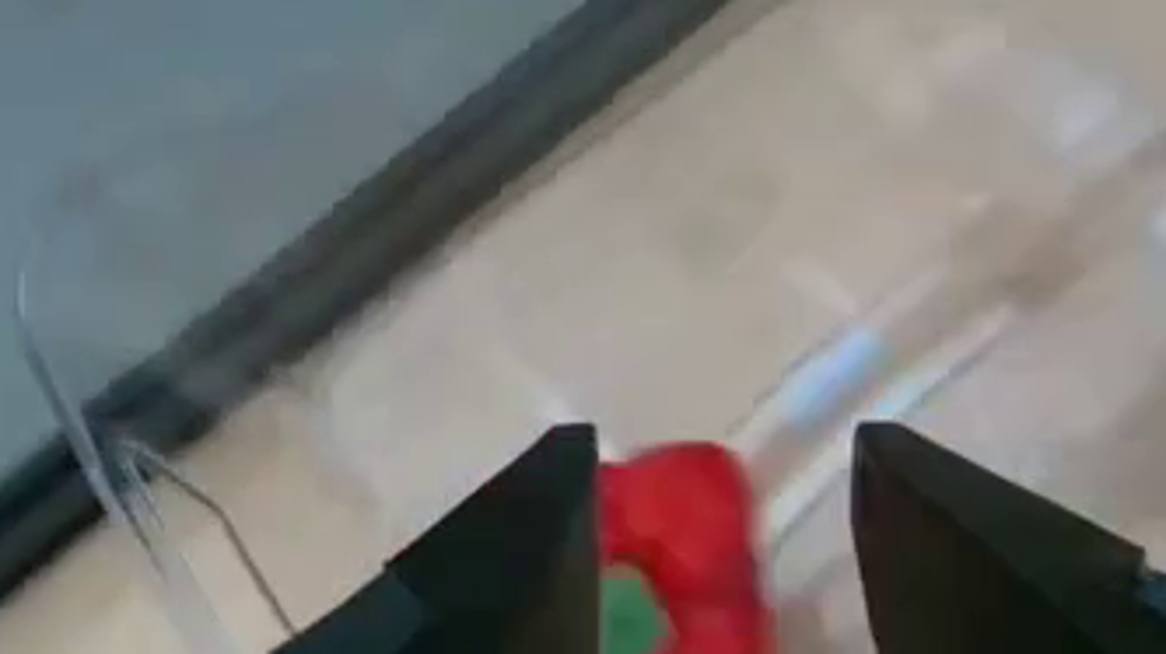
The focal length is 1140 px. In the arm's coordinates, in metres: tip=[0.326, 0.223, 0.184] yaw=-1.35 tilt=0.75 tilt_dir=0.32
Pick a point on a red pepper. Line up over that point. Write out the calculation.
Red pepper: at (670, 610)
Where the gripper would land: (737, 628)
Gap right in the image: about -0.012 m
Gap up in the image: about 0.004 m
Image right, in the arm's axes = (cos(yaw), sin(yaw)) = (cos(-1.35), sin(-1.35)) = (0.219, -0.976)
Image up, in the arm's axes = (-sin(yaw), cos(yaw)) = (0.976, 0.219)
Move = gap right * image right + gap up * image up = -0.012 * (0.219, -0.976) + 0.004 * (0.976, 0.219) = (0.001, 0.013) m
Goal = tip + move = (0.326, 0.223) + (0.001, 0.013) = (0.327, 0.236) m
Length of the move = sqrt(0.001^2 + 0.013^2) = 0.013 m
Lined up to begin with (within 0.02 m)? 0.013 < 0.02, so yes
